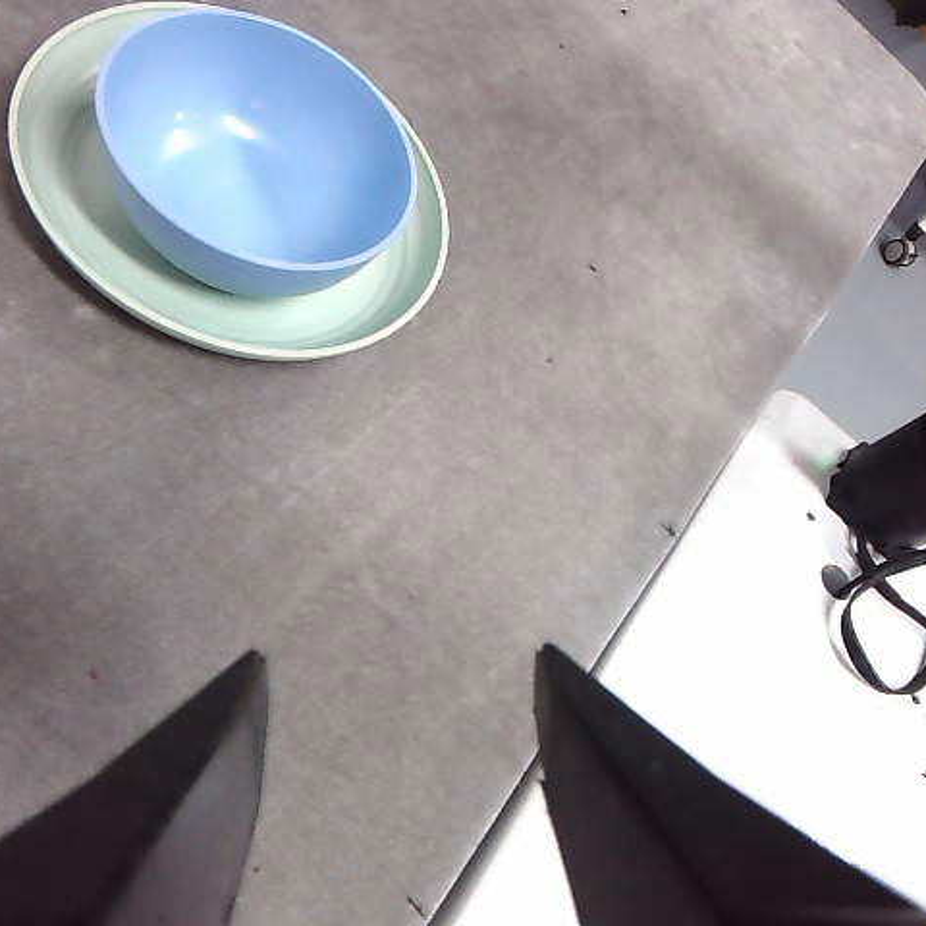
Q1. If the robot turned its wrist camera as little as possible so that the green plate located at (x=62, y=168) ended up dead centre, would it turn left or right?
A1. left

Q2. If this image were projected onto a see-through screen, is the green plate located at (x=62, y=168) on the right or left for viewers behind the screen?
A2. right

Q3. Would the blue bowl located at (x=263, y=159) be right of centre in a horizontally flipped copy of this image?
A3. yes

